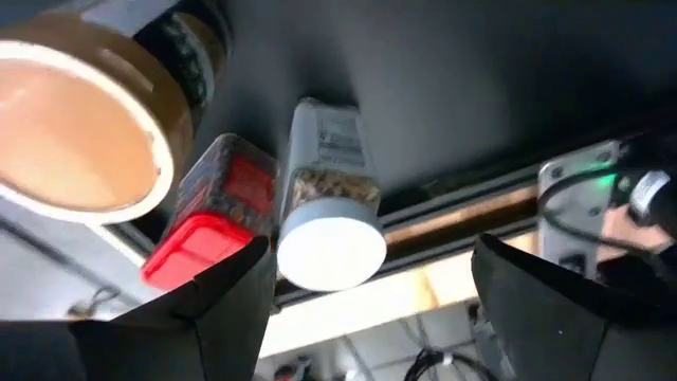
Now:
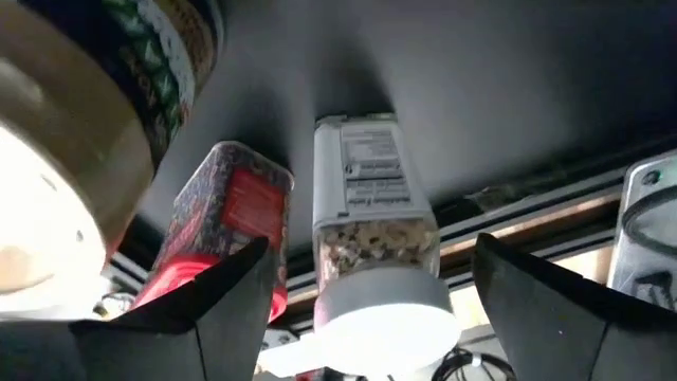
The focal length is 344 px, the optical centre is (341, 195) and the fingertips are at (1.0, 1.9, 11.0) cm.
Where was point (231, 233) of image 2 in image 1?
[232, 200]
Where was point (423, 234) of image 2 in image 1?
[371, 187]
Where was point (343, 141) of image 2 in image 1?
[319, 118]
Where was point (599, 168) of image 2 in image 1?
[523, 163]
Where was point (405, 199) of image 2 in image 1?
[361, 165]
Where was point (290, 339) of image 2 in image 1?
[274, 313]
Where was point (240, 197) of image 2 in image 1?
[239, 175]
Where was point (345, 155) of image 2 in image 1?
[320, 127]
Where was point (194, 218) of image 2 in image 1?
[201, 193]
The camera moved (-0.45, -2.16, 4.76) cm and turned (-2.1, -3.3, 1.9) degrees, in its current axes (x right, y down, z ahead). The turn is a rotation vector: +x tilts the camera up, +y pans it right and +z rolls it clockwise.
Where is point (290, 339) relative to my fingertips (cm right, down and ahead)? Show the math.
Match in image 1: (274, 313)
Lens distortion: small
Corrected for the turn = (274, 313) rotated by (2.1, 3.3, -1.9) degrees = (299, 300)
Shift in y = 300 - 339 = -39 px
Pixels from centre = 300 - 195 = 105 px
Depth = (focal length × move down - pixels from centre × move ahead) / shift = (344 × (-2.16) - 105 × 4.76) / (-39) = (-743.04 - 499.8) / (-39) = -1242.84 / (-39) = 31.9 cm
Right of the camera = (x - centre x) × depth / focal length = (290 - 341) × 31.9 / 344 = -4.7 cm
Down from the camera = (y - centre y) × depth / focal length = (339 - 195) × 31.9 / 344 = 13.4 cm
From the fingertips = (right, down, depth) - fingertips = (-4.7, 13.4, 31.9) - (1.0, 1.9, 11.0) = (-5.7, 11.5, 20.9) cm
Between the fingers? no
